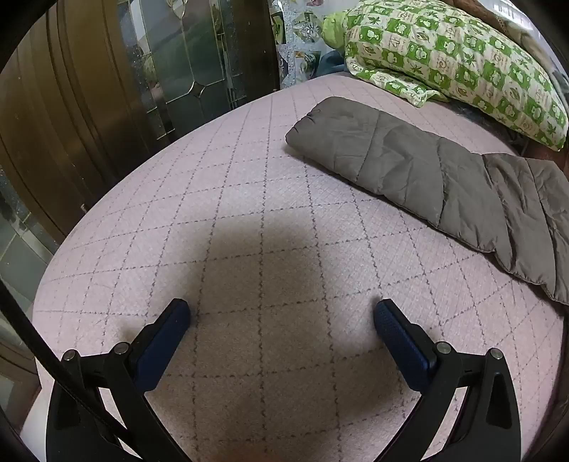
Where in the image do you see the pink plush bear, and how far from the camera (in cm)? The camera can't see the pink plush bear from here.
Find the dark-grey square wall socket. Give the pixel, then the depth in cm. The camera can't see the dark-grey square wall socket from here.
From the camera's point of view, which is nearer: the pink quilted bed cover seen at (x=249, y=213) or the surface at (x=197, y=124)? Looks like the pink quilted bed cover seen at (x=249, y=213).
